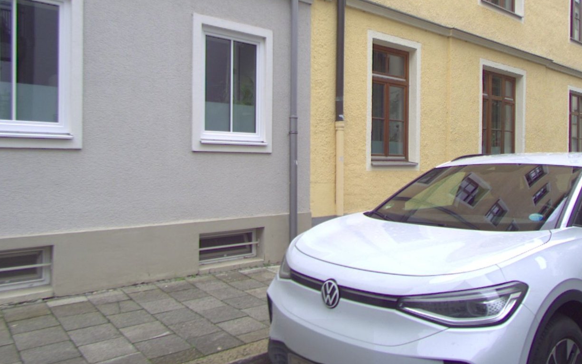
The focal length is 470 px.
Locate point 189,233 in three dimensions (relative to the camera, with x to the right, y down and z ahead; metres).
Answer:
(-1.19, 0.58, 5.67)

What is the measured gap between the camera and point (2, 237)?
455 centimetres

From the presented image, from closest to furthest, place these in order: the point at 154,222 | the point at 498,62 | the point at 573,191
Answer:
the point at 573,191
the point at 154,222
the point at 498,62

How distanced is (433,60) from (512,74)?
3.10 meters

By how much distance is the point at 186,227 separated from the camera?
5634 mm

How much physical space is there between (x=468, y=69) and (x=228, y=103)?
538 centimetres

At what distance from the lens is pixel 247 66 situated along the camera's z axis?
6.68 m

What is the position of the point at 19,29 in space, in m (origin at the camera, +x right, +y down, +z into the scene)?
(-2.59, -1.41, 4.59)

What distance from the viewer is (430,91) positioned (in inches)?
334

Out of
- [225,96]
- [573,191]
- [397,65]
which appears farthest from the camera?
[397,65]

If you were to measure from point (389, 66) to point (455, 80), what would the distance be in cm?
161

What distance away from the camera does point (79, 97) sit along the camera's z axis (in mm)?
4895

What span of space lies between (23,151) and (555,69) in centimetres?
1182

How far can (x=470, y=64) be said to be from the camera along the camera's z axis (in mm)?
9130

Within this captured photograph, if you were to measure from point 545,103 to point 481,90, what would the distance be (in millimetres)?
2837

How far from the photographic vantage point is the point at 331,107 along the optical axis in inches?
278

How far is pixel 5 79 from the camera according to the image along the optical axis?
4908 mm

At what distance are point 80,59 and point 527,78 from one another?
9.58 meters

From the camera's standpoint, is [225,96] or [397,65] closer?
[225,96]

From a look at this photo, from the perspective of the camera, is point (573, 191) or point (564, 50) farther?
point (564, 50)

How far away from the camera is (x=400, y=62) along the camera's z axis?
8.55 meters

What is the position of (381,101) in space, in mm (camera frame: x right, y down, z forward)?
(1673, -1418, 8546)

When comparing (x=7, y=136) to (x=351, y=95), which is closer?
(x=7, y=136)
